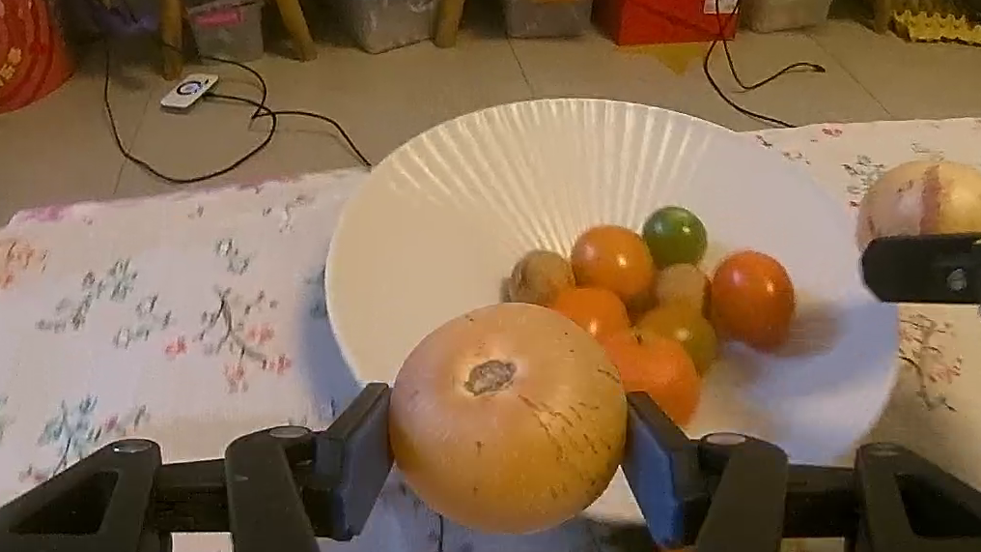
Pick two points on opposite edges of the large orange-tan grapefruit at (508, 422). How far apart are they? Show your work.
Real size ≈ 4.6 cm
Opposite edges: (508, 303), (508, 534)
Size in the image = 534 − 303 = 231 px
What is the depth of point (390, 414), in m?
0.14
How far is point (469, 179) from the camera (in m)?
0.30
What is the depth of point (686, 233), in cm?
27.9
